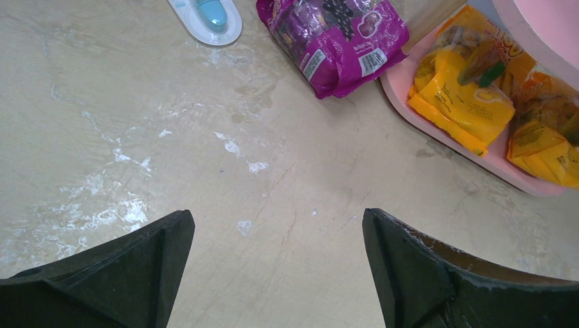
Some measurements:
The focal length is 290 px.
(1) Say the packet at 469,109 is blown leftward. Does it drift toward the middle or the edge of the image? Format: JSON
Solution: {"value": "the middle"}
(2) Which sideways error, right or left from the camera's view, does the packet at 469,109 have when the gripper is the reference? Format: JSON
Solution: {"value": "right"}
